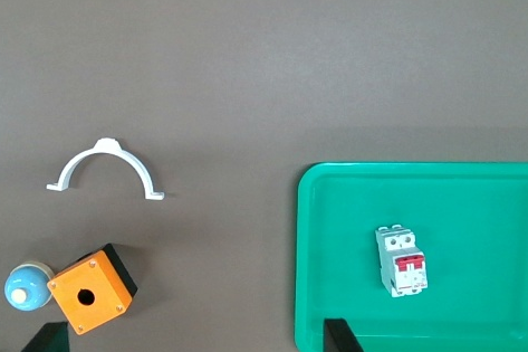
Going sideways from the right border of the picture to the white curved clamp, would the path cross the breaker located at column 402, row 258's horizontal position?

yes

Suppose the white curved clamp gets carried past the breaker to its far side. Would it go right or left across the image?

right

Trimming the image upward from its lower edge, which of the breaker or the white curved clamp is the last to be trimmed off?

the white curved clamp

